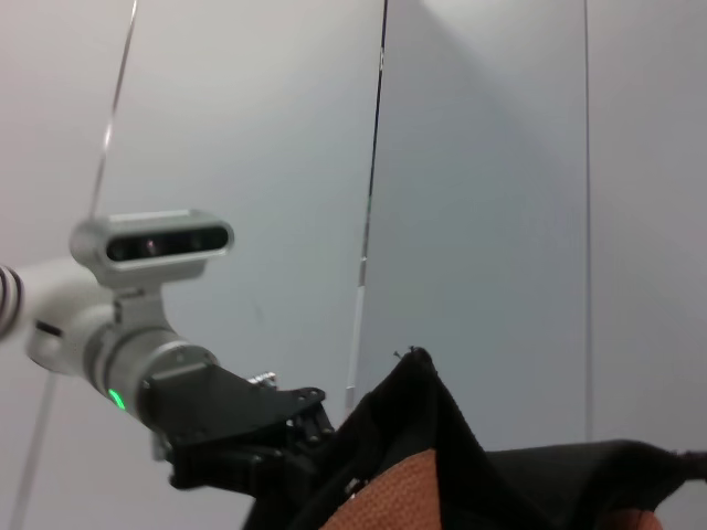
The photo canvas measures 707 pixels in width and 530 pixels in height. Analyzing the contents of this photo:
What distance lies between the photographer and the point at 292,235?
947 mm

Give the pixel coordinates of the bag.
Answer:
(424,425)

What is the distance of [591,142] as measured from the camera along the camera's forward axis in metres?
0.728

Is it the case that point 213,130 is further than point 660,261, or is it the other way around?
point 213,130

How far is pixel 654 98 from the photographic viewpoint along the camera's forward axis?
2.218 feet

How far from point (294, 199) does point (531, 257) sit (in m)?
0.364

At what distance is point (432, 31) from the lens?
101.4 cm

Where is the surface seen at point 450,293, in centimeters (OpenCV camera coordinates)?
(11.3, 3.4, 84.6)

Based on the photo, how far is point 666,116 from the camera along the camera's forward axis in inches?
26.00

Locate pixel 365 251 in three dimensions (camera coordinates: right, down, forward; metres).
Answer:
(0.006, -0.023, 1.012)

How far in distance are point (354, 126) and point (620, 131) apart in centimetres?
44.6

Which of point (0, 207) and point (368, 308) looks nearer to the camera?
point (0, 207)

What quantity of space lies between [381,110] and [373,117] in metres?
0.021

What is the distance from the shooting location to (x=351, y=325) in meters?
0.971

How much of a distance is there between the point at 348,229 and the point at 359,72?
262mm

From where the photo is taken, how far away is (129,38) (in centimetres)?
87.8

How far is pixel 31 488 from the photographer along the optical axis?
0.725 meters

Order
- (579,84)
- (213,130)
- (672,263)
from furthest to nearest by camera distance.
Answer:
(213,130)
(579,84)
(672,263)
